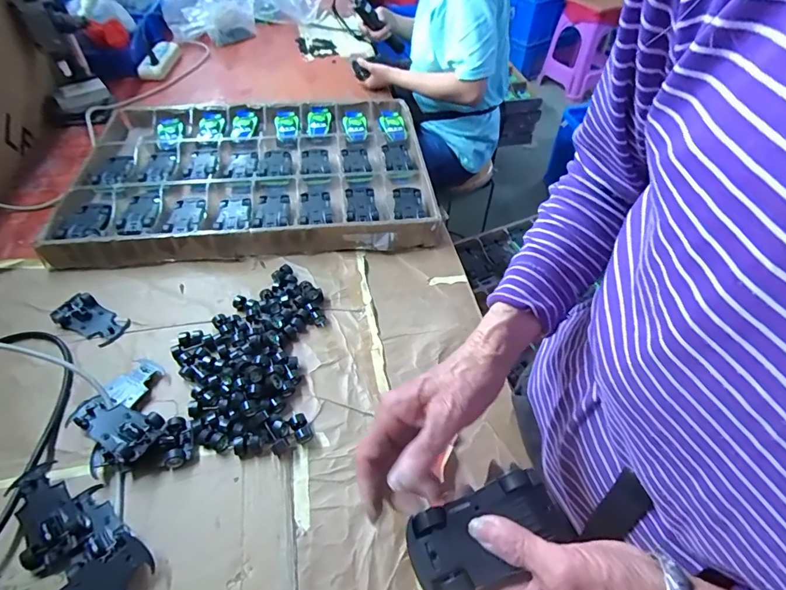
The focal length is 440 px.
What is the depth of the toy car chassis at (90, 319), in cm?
65.0
